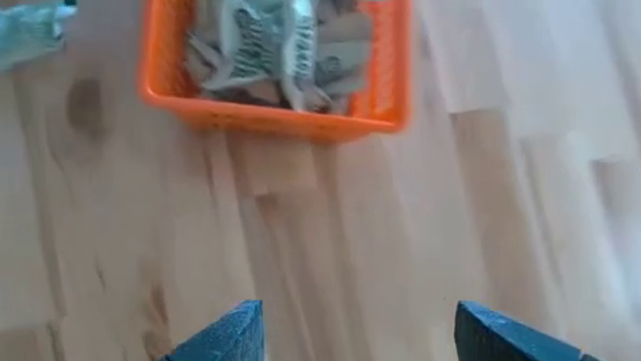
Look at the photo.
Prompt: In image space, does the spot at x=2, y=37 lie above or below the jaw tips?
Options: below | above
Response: above

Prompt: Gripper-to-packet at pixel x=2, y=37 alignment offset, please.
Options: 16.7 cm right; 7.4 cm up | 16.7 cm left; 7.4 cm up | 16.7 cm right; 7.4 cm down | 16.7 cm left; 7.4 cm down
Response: 16.7 cm left; 7.4 cm up

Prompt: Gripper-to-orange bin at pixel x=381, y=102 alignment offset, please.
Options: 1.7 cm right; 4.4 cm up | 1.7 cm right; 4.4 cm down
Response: 1.7 cm right; 4.4 cm up

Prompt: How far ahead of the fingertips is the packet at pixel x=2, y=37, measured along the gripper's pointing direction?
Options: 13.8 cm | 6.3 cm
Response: 13.8 cm

